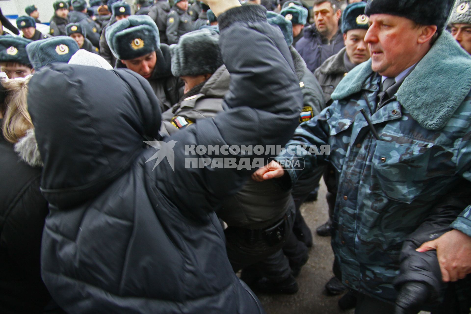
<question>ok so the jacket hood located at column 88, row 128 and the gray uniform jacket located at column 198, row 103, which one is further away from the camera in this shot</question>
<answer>That would be the gray uniform jacket.</answer>
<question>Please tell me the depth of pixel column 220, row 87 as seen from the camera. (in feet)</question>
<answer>Roughly 5.2 feet from the viewpoint.</answer>
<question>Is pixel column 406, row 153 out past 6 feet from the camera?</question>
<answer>No.</answer>
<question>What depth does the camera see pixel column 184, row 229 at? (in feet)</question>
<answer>That's 3.5 feet.</answer>
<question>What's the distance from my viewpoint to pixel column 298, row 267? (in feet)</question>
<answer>It's 7.3 feet away.</answer>
